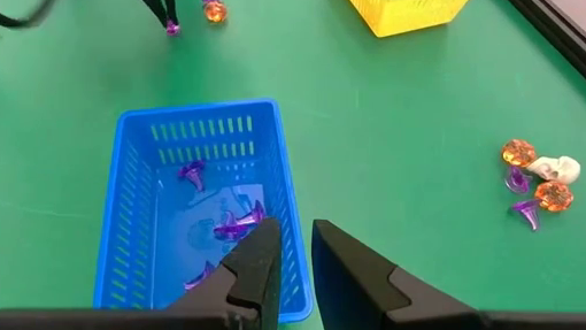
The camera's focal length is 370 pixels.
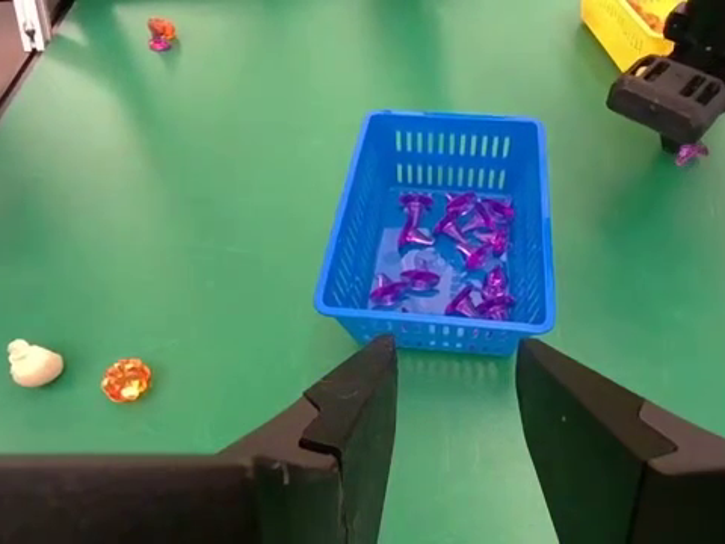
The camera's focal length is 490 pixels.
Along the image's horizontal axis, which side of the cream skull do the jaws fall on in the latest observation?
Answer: Right
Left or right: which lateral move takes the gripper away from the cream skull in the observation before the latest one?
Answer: Left
